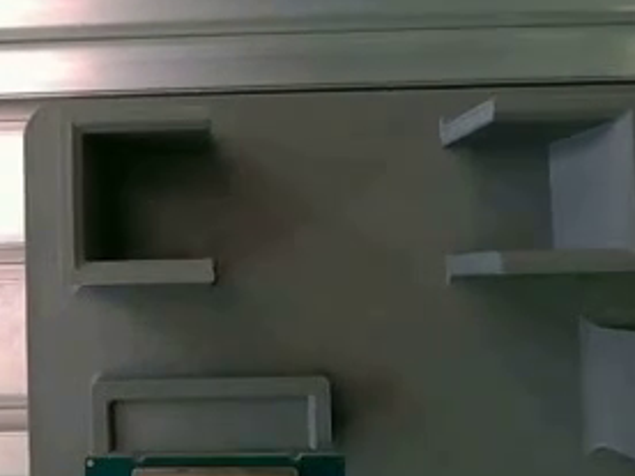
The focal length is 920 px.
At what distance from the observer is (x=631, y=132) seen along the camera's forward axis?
0.682ft

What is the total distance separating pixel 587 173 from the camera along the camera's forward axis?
8.87 inches

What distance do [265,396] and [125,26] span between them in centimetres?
10.4

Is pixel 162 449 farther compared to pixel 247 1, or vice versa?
pixel 247 1

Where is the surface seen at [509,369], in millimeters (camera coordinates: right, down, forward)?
(48, 33, 244)

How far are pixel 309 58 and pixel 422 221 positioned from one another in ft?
0.17

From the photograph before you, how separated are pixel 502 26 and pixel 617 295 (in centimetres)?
7.6

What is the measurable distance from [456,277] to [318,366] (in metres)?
0.04

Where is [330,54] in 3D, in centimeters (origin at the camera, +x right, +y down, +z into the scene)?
(0.3, -4.9, 24.6)

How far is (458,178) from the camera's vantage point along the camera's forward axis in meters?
0.24

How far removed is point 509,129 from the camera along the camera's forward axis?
8.53 inches

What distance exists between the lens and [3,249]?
0.23 metres

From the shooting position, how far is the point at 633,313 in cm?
24.9

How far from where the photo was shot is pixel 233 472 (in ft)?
0.53

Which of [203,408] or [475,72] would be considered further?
[475,72]

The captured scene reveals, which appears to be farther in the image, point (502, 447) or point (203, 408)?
point (502, 447)

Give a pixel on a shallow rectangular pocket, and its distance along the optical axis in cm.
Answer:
(212, 410), 22.1 cm

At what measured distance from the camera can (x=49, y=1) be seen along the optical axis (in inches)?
9.30
